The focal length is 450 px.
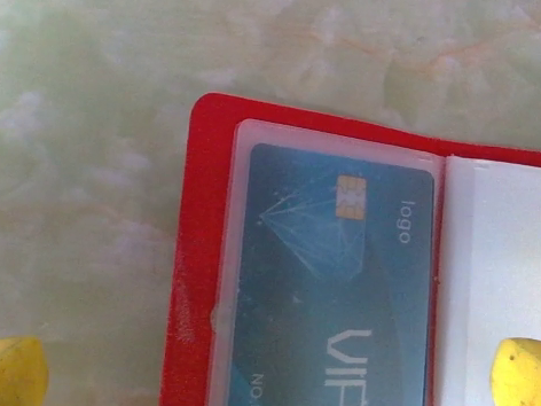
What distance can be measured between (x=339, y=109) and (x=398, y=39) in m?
0.031

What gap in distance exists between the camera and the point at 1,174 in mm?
119

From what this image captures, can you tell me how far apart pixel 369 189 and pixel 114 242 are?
0.230 feet

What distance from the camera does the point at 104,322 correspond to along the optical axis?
0.119 m

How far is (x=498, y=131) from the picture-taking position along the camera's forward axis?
0.142 metres

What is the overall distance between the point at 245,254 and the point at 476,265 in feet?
0.218

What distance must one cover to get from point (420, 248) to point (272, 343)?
4.8 centimetres

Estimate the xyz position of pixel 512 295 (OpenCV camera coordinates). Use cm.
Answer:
(6.8, 2.6, 12.8)

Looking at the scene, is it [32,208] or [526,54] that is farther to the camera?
[526,54]

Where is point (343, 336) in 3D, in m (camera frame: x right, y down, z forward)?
(0.018, 0.033, 0.113)

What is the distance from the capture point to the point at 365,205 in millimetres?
118

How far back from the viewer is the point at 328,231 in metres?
0.114

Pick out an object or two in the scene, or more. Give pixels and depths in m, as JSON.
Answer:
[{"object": "pocketed blue card", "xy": [337, 330], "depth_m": 0.113}]

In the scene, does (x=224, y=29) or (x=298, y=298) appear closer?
(x=298, y=298)

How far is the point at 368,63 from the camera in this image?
0.452ft

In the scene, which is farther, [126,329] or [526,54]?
[526,54]

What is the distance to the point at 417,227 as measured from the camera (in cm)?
12.3

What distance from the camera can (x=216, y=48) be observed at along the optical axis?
131mm
